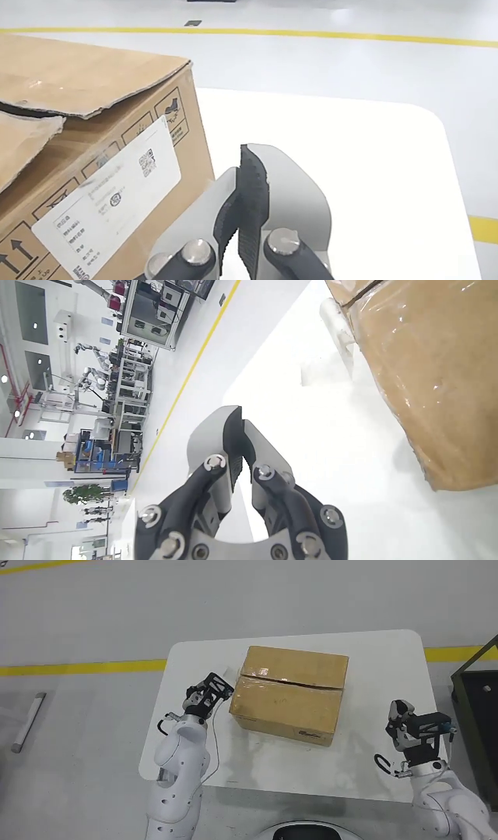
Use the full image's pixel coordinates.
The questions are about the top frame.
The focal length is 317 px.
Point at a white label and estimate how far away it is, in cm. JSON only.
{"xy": [107, 204], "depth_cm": 22.9}
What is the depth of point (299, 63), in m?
1.830
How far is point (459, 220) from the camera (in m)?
0.321
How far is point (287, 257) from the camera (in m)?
0.082
